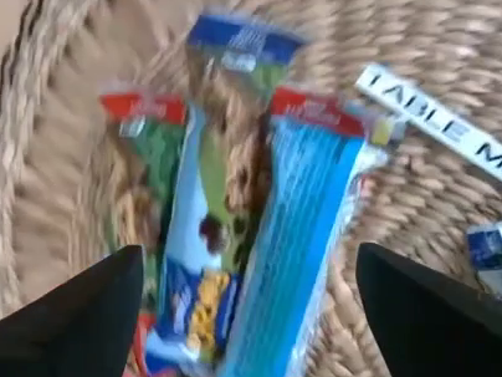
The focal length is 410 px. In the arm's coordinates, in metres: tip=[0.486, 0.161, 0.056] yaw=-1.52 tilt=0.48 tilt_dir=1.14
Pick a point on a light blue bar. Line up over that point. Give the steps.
Light blue bar: at (300, 239)
Where the gripper would land: (282, 235)
Error right in the image ≈ 0.006 m
Error up in the image ≈ -0.001 m
Image right, in the arm's axes = (cos(yaw), sin(yaw)) = (cos(-1.52), sin(-1.52)) = (0.051, -0.999)
Image up, in the arm's axes = (-sin(yaw), cos(yaw)) = (0.999, 0.051)
Move = error right * image right + error up * image up = 0.006 * (0.051, -0.999) + (-0.001) * (0.999, 0.051) = (-0.001, -0.006) m
New position = tip + move = (0.486, 0.161) + (-0.001, -0.006) = (0.485, 0.155) m
Length of the move = sqrt((-0.001)^2 + (-0.006)^2) = 0.006 m
Lined up before the move (within 0.02 m)? 0.006 < 0.02, so yes
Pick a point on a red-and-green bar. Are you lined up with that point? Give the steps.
Red-and-green bar: at (142, 202)
Where the gripper would land: (282, 235)
Error right in the image ≈ -0.054 m
Error up in the image ≈ 0.007 m
Image right, in the arm's axes = (cos(yaw), sin(yaw)) = (cos(-1.52), sin(-1.52)) = (0.051, -0.999)
Image up, in the arm's axes = (-sin(yaw), cos(yaw)) = (0.999, 0.051)
Move = error right * image right + error up * image up = -0.054 * (0.051, -0.999) + 0.007 * (0.999, 0.051) = (0.004, 0.054) m
New position = tip + move = (0.486, 0.161) + (0.004, 0.054) = (0.490, 0.215) m
Length of the move = sqrt(0.004^2 + 0.054^2) = 0.054 m
Lined up (within 0.02 m)? 0.054 >= 0.02, so no
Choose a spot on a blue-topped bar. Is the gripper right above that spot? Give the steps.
Blue-topped bar: at (225, 141)
Where the gripper would land: (282, 235)
Error right in the image ≈ -0.020 m
Error up in the image ≈ 0.030 m
Image right, in the arm's axes = (cos(yaw), sin(yaw)) = (cos(-1.52), sin(-1.52)) = (0.051, -0.999)
Image up, in the arm's axes = (-sin(yaw), cos(yaw)) = (0.999, 0.051)
Move = error right * image right + error up * image up = -0.020 * (0.051, -0.999) + 0.030 * (0.999, 0.051) = (0.029, 0.022) m
New position = tip + move = (0.486, 0.161) + (0.029, 0.022) = (0.515, 0.183) m
Length of the move = sqrt(0.029^2 + 0.022^2) = 0.036 m
Lined up (within 0.02 m)? 0.036 >= 0.02, so no
